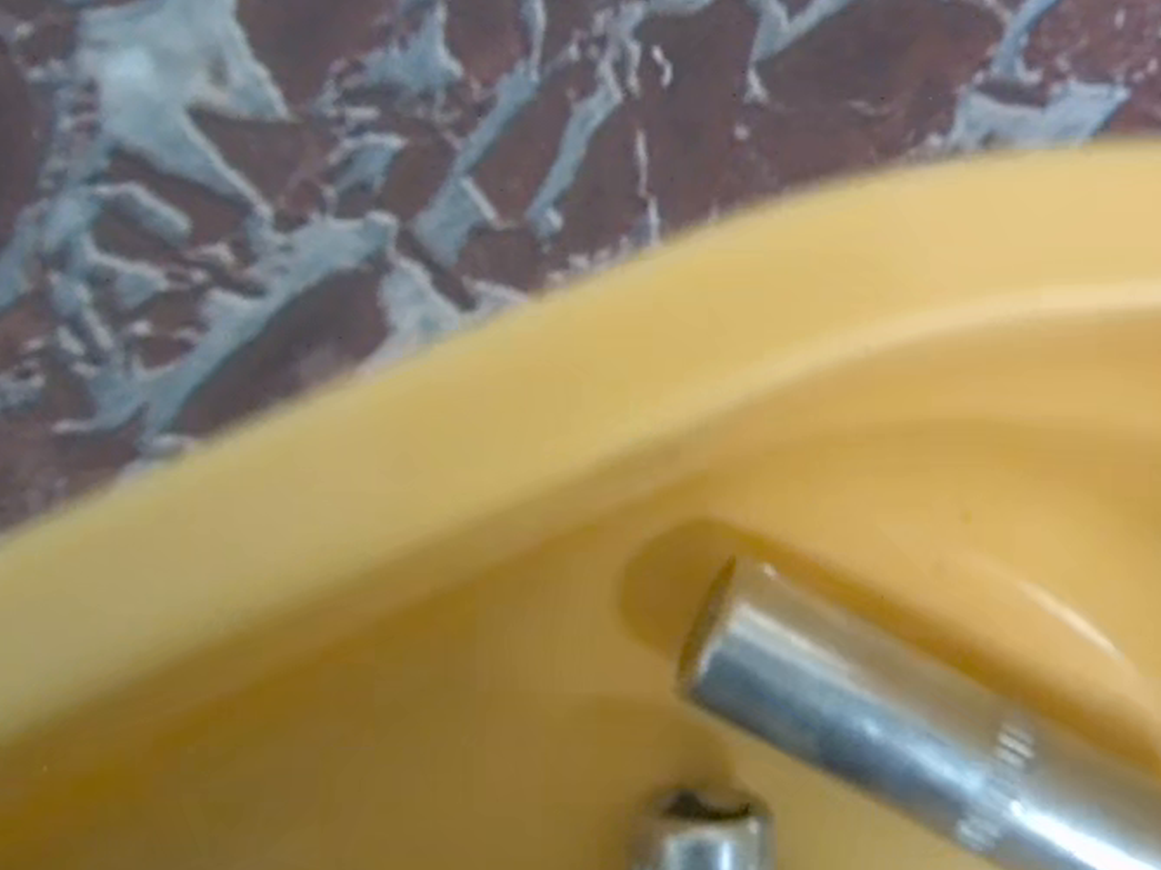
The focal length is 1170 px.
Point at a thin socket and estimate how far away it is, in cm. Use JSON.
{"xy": [793, 665], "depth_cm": 9.2}
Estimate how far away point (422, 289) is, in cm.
10.5
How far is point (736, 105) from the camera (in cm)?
10.7
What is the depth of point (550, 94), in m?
0.106
